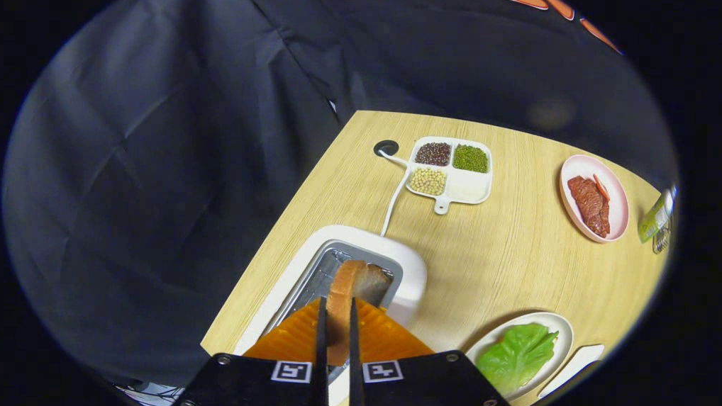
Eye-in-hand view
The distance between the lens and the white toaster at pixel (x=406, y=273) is 0.18 m.
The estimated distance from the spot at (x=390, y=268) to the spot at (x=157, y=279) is 0.76 m.
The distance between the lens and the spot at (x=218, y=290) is 0.68 m.
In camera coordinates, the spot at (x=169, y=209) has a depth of 0.52 m.
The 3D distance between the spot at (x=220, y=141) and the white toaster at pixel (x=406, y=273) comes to 0.74 m.
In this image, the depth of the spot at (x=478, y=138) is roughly 0.45 m.
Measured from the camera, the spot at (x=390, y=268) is 0.19 m away.
